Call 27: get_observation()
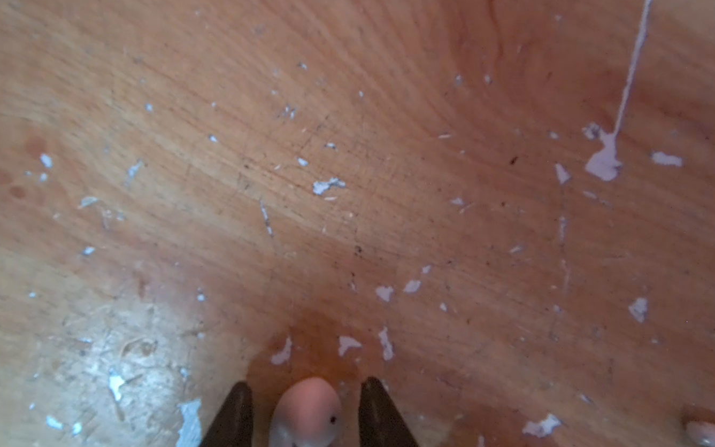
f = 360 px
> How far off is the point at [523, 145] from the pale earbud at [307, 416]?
approximately 9.3 centimetres
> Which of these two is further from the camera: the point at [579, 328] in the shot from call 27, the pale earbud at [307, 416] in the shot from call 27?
the point at [579, 328] in the shot from call 27
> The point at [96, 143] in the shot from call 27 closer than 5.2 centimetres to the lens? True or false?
false
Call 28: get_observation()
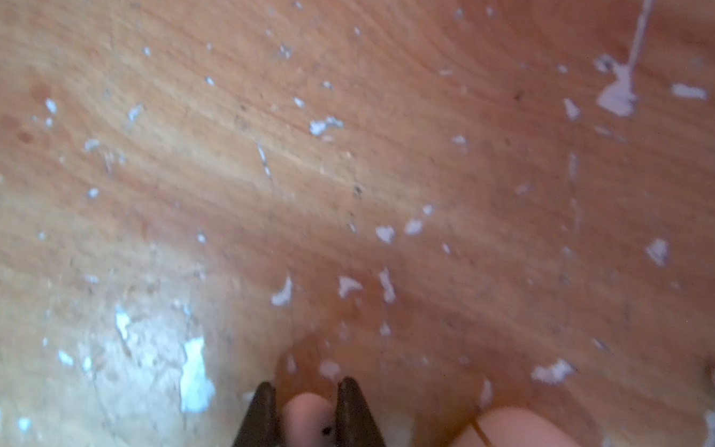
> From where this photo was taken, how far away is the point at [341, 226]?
approximately 10.1 centimetres
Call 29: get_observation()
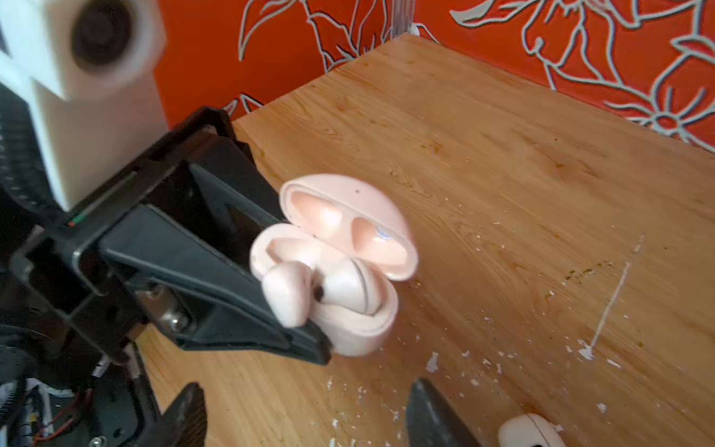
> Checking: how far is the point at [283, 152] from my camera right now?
approximately 56.5 centimetres
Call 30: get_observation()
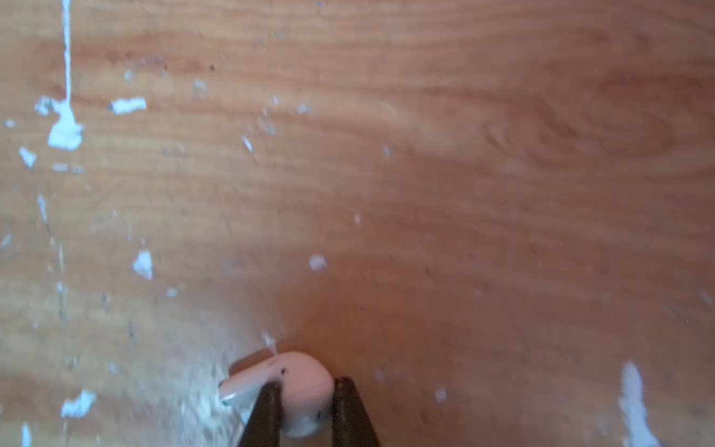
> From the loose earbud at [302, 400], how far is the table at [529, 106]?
approximately 9.4 centimetres
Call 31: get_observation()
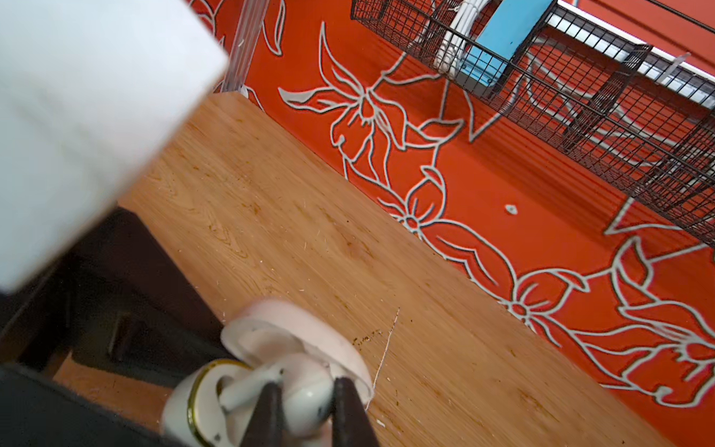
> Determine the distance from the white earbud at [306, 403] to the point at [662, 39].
approximately 62.8 centimetres
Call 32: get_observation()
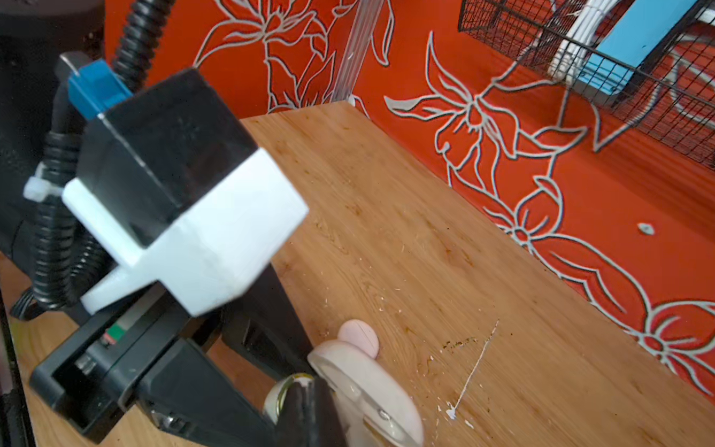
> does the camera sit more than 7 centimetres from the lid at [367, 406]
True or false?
true
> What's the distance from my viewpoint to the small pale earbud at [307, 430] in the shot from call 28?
approximately 9.2 centimetres
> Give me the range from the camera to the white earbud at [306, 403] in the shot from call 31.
approximately 8.5 centimetres
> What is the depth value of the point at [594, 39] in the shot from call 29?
approximately 60.0 centimetres
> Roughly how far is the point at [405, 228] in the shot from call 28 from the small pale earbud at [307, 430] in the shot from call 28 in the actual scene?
approximately 5.5 centimetres
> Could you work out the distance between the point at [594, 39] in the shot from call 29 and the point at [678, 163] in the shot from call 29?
approximately 21.1 centimetres
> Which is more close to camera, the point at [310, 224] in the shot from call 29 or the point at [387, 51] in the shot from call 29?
the point at [310, 224] in the shot from call 29
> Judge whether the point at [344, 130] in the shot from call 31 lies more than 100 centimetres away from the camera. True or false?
false
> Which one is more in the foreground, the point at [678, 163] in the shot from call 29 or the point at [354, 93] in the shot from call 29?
the point at [678, 163] in the shot from call 29
